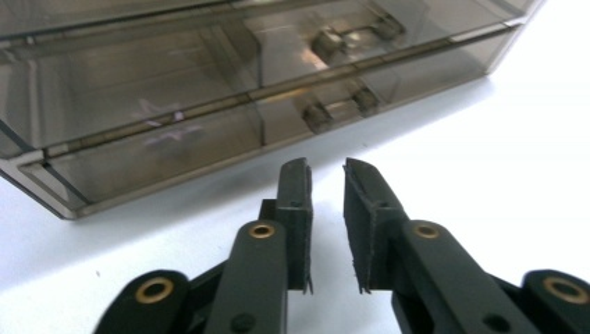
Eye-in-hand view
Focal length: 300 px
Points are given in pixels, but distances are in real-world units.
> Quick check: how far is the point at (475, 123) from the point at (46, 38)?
18.1 cm
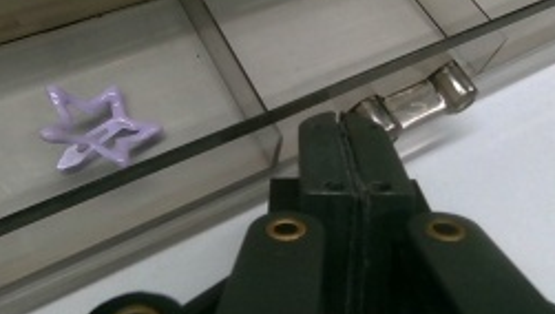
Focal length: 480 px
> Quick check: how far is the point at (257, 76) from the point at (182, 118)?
2.6 cm
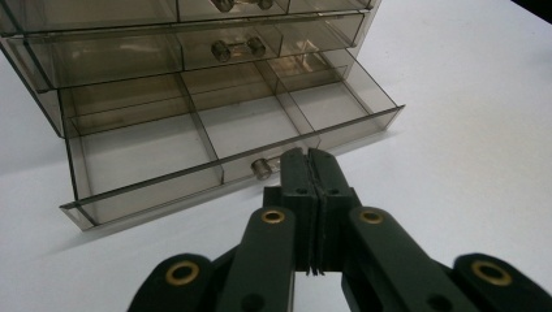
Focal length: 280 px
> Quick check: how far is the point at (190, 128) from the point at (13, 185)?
10.5 cm
